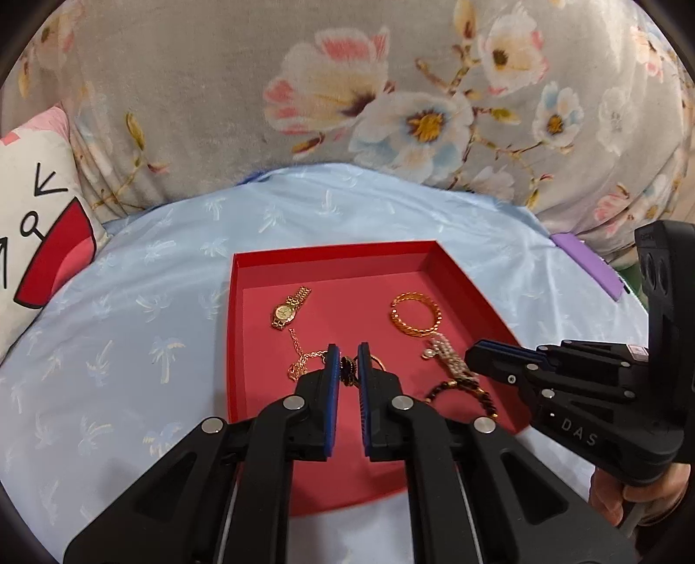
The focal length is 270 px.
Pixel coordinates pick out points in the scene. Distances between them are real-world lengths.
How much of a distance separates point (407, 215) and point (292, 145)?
21.4cm

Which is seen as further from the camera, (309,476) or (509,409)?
(509,409)

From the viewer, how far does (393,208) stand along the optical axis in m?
0.392

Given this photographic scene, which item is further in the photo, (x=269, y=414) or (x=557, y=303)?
(x=557, y=303)

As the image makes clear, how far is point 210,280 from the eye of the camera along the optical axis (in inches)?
11.38

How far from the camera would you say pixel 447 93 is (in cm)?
32.8

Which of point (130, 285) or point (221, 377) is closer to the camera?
point (221, 377)

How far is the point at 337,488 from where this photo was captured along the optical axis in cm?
14.8

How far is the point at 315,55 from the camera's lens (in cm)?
26.4

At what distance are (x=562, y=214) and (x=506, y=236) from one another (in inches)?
11.96

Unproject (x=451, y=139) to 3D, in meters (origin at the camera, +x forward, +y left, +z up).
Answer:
(0.403, -0.186, 0.256)

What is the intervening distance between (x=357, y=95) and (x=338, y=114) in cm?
4.3

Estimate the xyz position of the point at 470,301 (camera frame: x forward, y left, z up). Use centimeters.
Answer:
(26.9, -13.3, -2.2)

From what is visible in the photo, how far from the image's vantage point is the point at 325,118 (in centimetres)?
35.2

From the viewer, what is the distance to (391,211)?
38.8cm

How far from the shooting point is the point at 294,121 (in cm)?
34.6

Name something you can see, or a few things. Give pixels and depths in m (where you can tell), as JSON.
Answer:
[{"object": "dark bead bracelet", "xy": [460, 385]}, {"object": "grey floral blanket", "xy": [348, 87], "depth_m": 0.313}, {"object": "red tray", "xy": [330, 256], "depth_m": 0.294}]

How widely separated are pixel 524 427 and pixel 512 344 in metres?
0.084
